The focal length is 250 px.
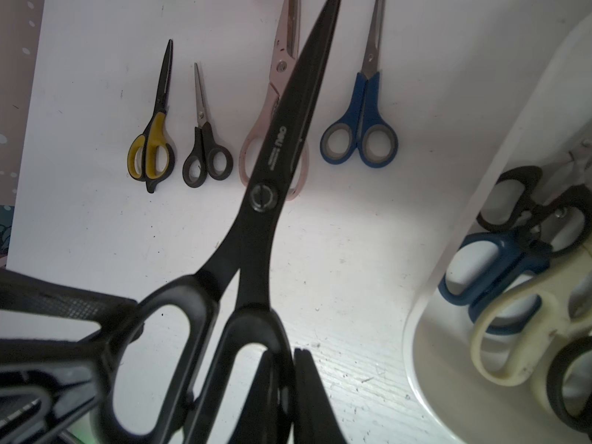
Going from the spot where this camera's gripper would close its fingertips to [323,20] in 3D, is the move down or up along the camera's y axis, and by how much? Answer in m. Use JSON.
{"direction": "up", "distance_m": 0.119}

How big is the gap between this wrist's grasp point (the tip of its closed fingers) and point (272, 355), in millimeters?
11

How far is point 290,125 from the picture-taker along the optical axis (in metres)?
0.09

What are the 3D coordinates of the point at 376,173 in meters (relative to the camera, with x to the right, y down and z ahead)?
(0.070, -0.040, 0.223)

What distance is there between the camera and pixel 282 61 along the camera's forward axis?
0.829 feet

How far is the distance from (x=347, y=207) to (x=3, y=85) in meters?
0.62

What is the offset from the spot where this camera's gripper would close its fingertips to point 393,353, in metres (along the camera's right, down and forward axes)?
(0.085, 0.051, 0.116)

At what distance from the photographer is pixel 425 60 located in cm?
21.6

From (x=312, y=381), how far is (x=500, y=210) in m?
0.20

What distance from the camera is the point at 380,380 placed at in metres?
0.21

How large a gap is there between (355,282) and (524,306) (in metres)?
0.12

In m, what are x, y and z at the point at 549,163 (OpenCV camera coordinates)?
(0.178, -0.039, 0.186)

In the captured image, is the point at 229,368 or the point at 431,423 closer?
the point at 229,368

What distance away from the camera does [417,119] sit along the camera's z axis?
21.5 centimetres

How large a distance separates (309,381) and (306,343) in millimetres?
168

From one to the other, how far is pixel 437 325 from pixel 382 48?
22.4 centimetres

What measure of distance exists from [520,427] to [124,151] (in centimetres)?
45.8

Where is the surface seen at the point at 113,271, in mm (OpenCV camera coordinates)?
(-242, 60, 315)

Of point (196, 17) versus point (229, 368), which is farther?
point (196, 17)

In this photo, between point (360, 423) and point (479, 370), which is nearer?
point (479, 370)

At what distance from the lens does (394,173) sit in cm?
21.8

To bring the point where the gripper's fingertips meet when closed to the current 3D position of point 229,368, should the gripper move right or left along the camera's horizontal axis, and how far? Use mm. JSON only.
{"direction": "left", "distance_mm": 20}

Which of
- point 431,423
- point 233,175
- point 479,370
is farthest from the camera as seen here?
point 233,175

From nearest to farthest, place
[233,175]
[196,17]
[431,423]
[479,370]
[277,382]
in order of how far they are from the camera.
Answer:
[277,382], [479,370], [431,423], [233,175], [196,17]

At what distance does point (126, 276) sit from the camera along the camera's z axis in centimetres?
30.7

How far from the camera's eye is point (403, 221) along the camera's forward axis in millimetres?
214

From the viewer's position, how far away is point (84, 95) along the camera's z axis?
0.35 metres
